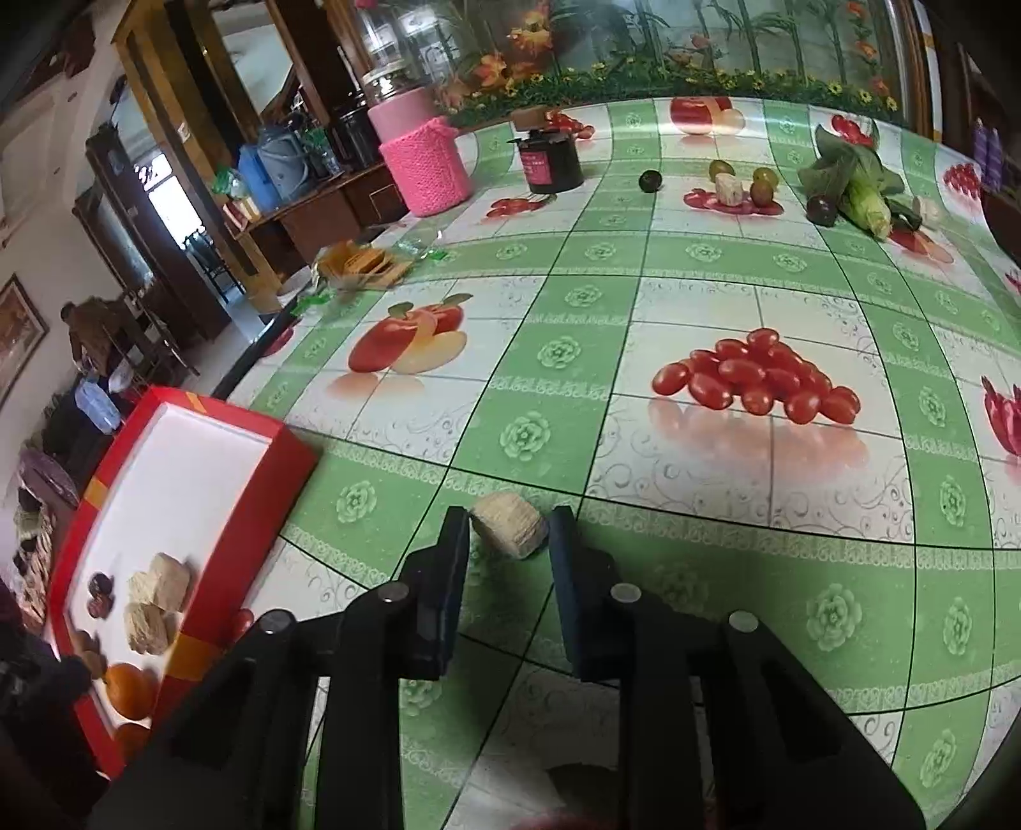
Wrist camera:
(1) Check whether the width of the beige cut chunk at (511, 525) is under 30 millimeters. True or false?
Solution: True
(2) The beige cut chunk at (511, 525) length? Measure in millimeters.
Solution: 26 millimeters
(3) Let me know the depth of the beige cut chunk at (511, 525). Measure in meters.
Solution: 0.118 meters
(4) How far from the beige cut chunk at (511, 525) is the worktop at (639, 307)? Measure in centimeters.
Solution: 13.4 centimeters
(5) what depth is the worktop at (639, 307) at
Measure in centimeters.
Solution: 18.9 centimeters
